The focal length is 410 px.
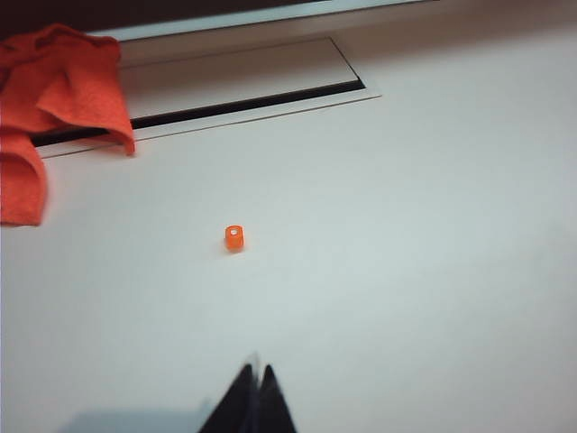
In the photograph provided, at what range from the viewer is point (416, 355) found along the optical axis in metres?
0.24

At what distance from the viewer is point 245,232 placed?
0.942 ft

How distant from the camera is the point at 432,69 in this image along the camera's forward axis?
41.5 cm

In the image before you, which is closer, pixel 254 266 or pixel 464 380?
pixel 464 380

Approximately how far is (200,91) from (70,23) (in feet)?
0.47

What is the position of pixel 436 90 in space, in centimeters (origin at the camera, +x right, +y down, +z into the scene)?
(13.5, -12.2, 39.5)

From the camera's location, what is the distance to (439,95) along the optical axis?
390 millimetres

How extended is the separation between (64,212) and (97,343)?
105 millimetres

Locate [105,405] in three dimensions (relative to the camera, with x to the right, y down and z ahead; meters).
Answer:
(-0.101, 0.099, 0.217)

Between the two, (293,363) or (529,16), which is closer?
(293,363)

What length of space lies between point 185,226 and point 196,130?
0.10m

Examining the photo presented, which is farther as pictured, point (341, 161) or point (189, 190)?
point (341, 161)

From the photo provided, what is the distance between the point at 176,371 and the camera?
22.9 centimetres

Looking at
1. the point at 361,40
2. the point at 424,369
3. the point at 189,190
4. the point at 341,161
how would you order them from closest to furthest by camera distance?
the point at 424,369, the point at 189,190, the point at 341,161, the point at 361,40

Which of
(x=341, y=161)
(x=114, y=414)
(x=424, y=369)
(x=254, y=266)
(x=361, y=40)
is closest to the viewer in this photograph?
(x=114, y=414)

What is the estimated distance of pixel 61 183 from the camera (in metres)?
0.31

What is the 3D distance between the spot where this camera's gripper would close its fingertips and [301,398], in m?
0.14

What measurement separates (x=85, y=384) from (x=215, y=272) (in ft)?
0.31

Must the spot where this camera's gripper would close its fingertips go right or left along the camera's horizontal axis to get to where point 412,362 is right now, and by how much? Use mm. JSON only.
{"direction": "right", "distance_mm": 77}

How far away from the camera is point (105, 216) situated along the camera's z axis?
0.29m

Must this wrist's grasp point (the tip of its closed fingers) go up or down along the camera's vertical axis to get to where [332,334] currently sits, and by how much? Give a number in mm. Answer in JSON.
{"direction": "down", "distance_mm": 32}

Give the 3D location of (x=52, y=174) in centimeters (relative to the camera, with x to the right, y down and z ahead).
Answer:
(-18.4, -3.2, 31.0)

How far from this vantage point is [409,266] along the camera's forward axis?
0.28m

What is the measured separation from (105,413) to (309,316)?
0.12 meters

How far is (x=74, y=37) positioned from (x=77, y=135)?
10.5cm

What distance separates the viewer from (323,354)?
0.24m

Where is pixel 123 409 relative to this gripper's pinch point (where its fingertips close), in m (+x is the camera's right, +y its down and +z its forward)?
(-0.082, 0.063, 0.122)
